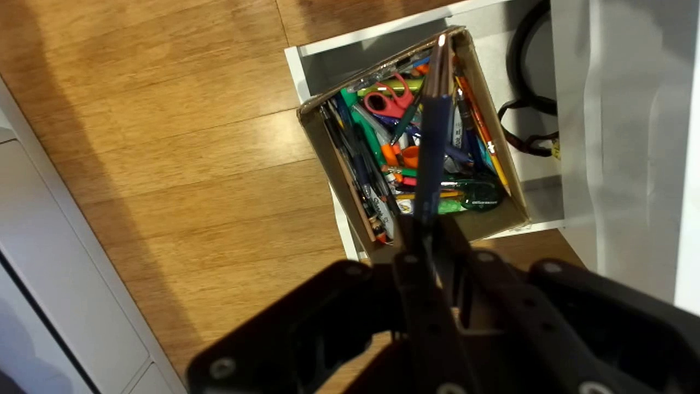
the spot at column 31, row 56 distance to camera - 104.0 centimeters
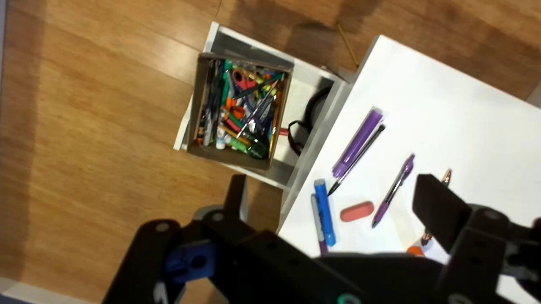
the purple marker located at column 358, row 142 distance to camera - 48.1 centimeters
